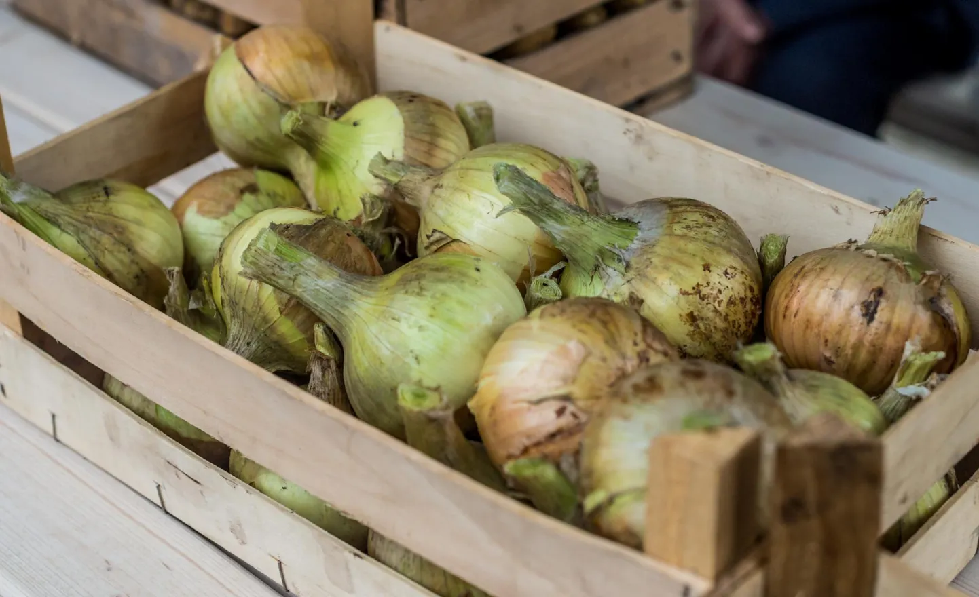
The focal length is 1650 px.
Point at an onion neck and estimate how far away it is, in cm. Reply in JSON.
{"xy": [568, 222], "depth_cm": 72.1}
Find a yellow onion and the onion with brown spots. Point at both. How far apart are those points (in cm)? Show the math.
Yellow onion: at (398, 320), depth ≈ 69.3 cm
Onion with brown spots: at (655, 263), depth ≈ 71.9 cm
Gap across the image ≈ 11.3 cm
Depth gap = 71.9 − 69.3 = 2.6 cm
Straight-line distance = √(gap across the image² + depth gap²) = √(11.3² + 2.6²) = 11.6 cm
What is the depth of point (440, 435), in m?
0.657
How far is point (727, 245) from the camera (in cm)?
73.2
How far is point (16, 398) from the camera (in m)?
0.854
